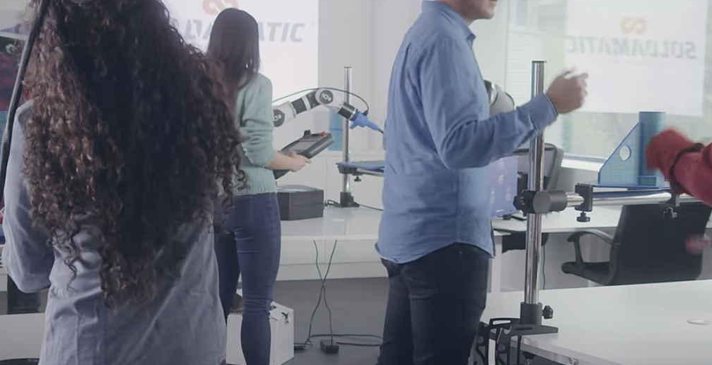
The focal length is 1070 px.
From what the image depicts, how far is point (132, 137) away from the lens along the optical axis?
1335 mm

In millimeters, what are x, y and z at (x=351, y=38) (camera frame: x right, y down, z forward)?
(-39, -1066, 7975)

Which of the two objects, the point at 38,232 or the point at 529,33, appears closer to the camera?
the point at 38,232

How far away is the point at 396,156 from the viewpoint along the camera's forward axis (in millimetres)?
2506

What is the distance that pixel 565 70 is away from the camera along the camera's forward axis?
7.36ft

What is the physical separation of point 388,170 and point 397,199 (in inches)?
4.1

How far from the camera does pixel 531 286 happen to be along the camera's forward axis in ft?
8.00

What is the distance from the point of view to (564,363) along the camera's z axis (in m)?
2.33

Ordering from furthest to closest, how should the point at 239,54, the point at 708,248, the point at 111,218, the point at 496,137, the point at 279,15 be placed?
1. the point at 279,15
2. the point at 708,248
3. the point at 239,54
4. the point at 496,137
5. the point at 111,218

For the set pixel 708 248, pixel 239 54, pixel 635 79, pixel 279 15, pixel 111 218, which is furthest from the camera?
pixel 279 15

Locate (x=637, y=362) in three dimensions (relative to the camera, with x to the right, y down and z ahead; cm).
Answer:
(56, 36, 219)

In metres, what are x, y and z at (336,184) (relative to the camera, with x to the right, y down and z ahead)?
(-0.13, 0.02, 7.09)

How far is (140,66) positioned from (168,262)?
0.25 metres

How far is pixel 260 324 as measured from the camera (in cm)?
366

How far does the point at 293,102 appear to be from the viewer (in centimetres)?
509

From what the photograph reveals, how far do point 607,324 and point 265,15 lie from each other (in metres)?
5.42

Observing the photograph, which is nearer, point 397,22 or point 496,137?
point 496,137

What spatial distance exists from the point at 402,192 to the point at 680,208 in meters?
2.42

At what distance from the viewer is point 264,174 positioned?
3.54 metres

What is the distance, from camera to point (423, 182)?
7.93 ft

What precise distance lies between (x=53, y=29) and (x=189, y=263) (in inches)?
14.0

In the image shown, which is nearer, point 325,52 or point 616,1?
point 616,1

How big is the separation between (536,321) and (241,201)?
1.30 metres
